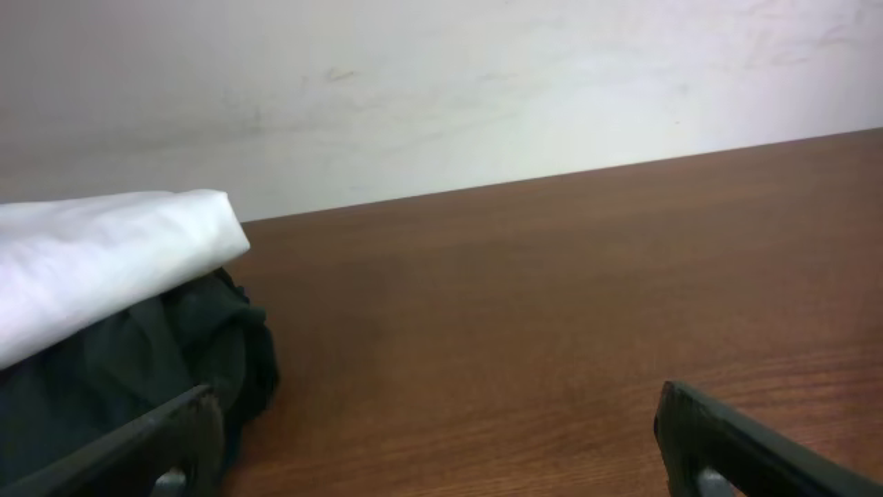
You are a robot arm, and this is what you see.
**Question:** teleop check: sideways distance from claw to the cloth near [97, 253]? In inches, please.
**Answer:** left: 6.6

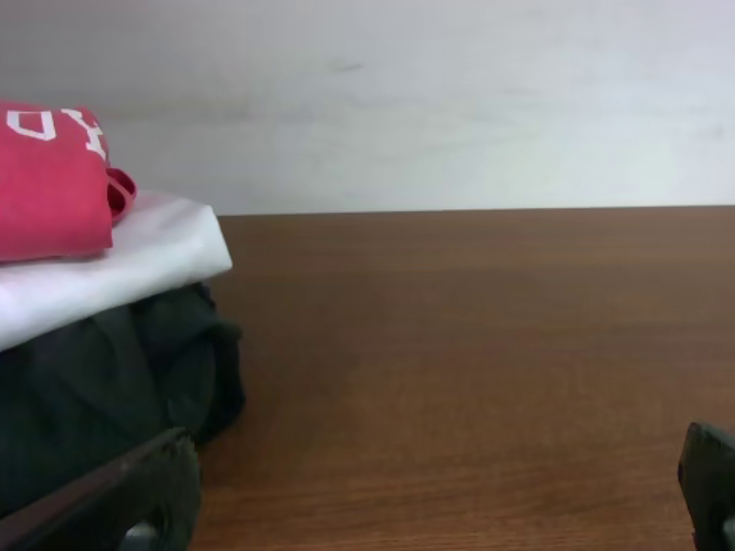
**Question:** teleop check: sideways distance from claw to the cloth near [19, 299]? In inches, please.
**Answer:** left: 6.9

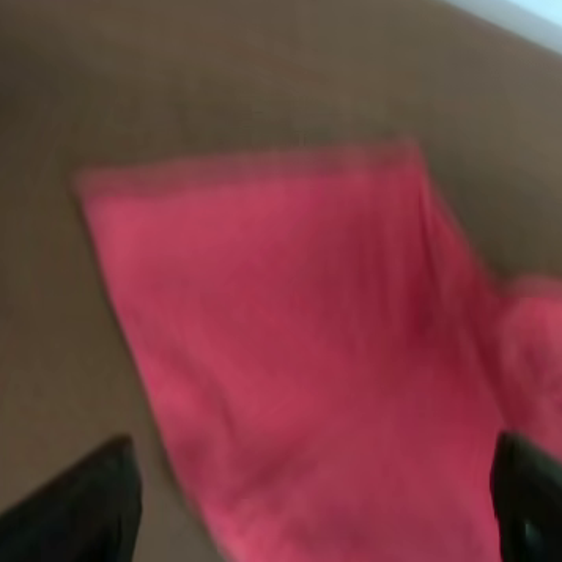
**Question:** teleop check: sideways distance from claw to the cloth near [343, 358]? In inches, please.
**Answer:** right: 0.5

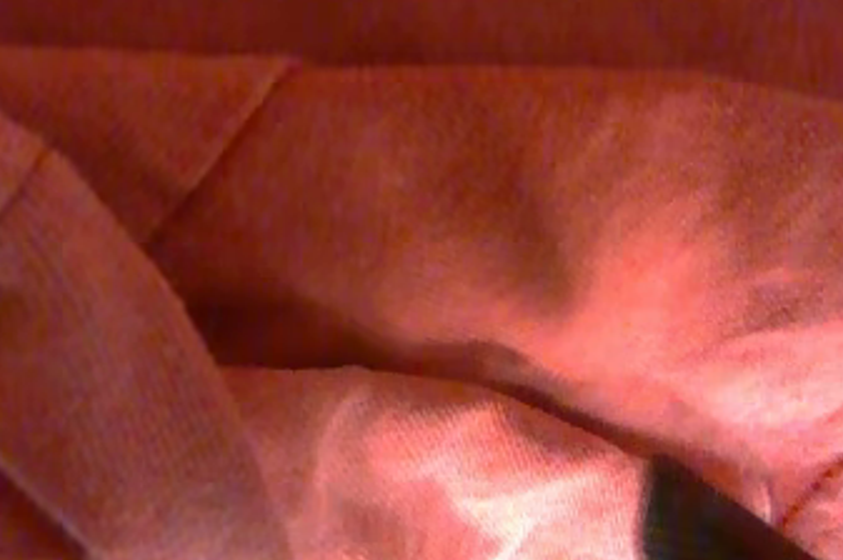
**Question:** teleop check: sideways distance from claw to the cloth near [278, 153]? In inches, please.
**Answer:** left: 0.4

